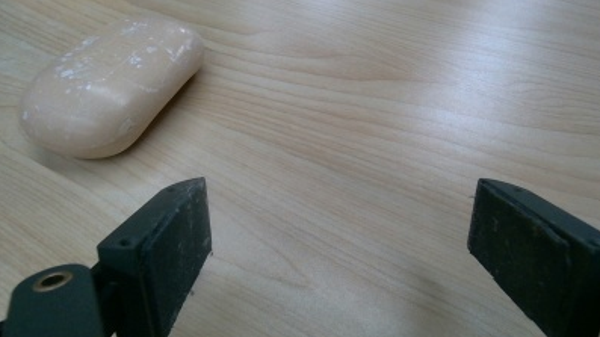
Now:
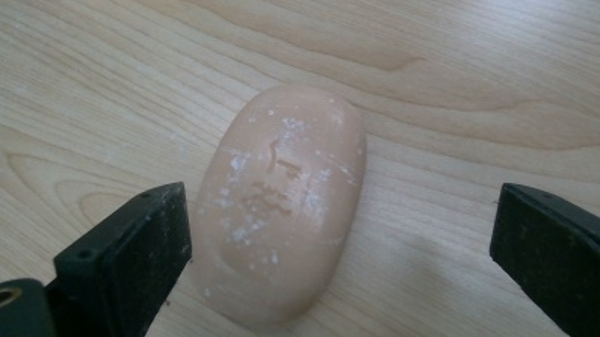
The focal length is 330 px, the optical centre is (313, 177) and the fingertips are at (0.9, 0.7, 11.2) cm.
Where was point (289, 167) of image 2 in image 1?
[125, 43]
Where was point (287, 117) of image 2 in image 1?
[137, 21]
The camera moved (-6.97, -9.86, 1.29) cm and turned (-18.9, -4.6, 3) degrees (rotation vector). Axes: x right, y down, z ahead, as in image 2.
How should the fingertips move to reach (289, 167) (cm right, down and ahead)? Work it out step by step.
In image 1: (125, 43)
Lens distortion: small
With the camera's turn undone = (125, 43) rotated by (18.9, 4.6, -3) degrees = (113, -86)
Shift in y = -86 - 167 = -253 px
Pixels from centre = -86 - 177 = -263 px
Depth = (focal length * move down - pixels from centre * move ahead) / shift = (330 * (-9.86) - (-263) * 1.29) / (-253) = (-3253.8 - (-339.27)) / (-253) = -2914.53 / (-253) = 11.5 cm
Right of the camera = (x - centre x) * depth / focal length = (289 - 313) * 11.5 / 330 = -0.8 cm
Down from the camera = (y - centre y) * depth / focal length = (167 - 177) * 11.5 / 330 = -0.3 cm
From the fingertips = (right, down, depth) - fingertips = (-0.8, -0.3, 11.5) - (0.9, 0.7, 11.2) = (-1.7, -1.0, 0.3) cm
Between the fingers? maybe
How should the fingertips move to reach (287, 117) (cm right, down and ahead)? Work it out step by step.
In image 1: (137, 21)
Lens distortion: small
With the camera's turn undone = (137, 21) rotated by (18.9, 4.6, -3) degrees = (119, -119)
Shift in y = -119 - 117 = -236 px
Pixels from centre = -119 - 177 = -296 px
Depth = (focal length * move down - pixels from centre * move ahead) / shift = (330 * (-9.86) - (-296) * 1.29) / (-236) = (-3253.8 - (-381.84)) / (-236) = -2871.96 / (-236) = 12.2 cm
Right of the camera = (x - centre x) * depth / focal length = (287 - 313) * 12.2 / 330 = -1.0 cm
Down from the camera = (y - centre y) * depth / focal length = (117 - 177) * 12.2 / 330 = -2.2 cm
From the fingertips = (right, down, depth) - fingertips = (-1.0, -2.2, 12.2) - (0.9, 0.7, 11.2) = (-1.9, -2.9, 1.0) cm
Between the fingers? no
